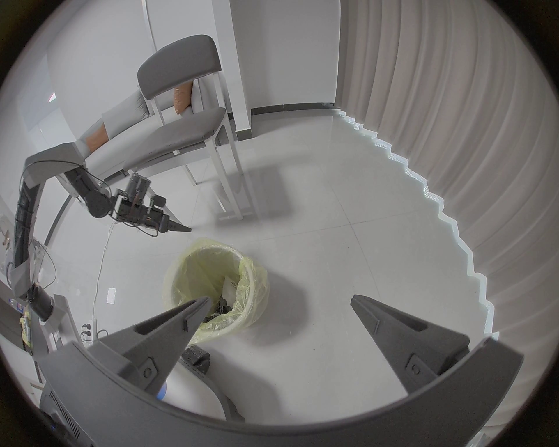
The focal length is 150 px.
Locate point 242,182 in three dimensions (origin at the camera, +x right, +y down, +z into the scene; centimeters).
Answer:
(-22.7, -25.4, 89.6)

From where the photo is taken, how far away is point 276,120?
149.3 centimetres

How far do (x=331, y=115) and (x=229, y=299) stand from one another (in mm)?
2078

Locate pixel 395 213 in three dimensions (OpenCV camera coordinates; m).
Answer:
(0.624, -0.055, 0.687)

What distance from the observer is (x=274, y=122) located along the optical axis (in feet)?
4.769

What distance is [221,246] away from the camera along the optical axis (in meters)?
0.381

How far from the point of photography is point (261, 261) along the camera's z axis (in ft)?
2.005

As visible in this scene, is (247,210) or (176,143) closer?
(176,143)

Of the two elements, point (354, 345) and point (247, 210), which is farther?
point (247, 210)

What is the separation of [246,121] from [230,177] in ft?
1.941

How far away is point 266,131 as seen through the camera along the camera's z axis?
131.4 centimetres

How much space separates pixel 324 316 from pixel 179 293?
0.463m

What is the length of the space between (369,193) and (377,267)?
17.17 inches

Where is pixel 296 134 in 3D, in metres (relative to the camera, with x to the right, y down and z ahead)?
(0.156, -0.801, 1.233)

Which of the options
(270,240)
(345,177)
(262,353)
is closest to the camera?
(262,353)

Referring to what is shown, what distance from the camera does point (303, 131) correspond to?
126.8 cm

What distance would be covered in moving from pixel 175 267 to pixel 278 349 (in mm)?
421

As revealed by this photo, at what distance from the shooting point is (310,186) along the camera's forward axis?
0.832 meters

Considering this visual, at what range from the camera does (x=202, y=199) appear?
2.780 feet

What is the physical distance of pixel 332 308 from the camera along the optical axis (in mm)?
484

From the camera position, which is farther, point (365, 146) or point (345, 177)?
point (365, 146)

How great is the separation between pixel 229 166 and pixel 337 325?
1.105 meters

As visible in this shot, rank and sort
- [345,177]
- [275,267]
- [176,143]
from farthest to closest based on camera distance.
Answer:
[345,177] → [275,267] → [176,143]
